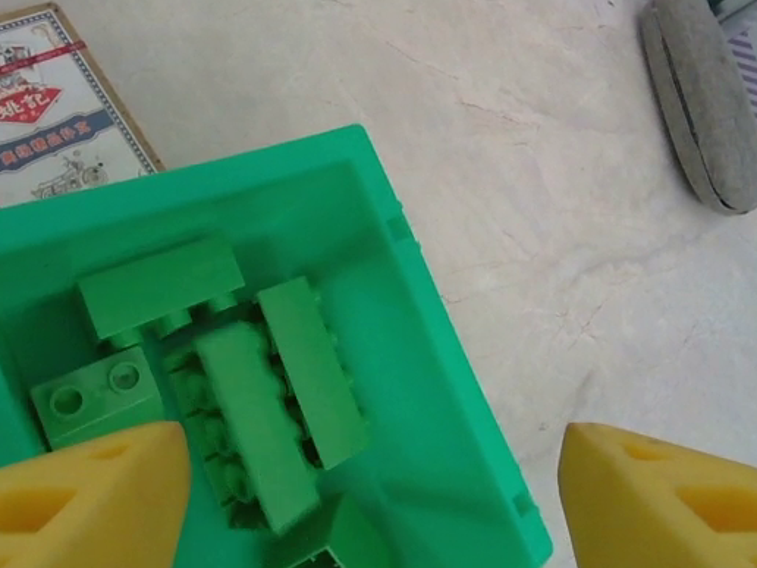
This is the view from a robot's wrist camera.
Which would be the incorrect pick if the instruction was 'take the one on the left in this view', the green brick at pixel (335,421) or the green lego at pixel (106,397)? The green brick
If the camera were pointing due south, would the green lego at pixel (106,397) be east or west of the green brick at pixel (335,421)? East
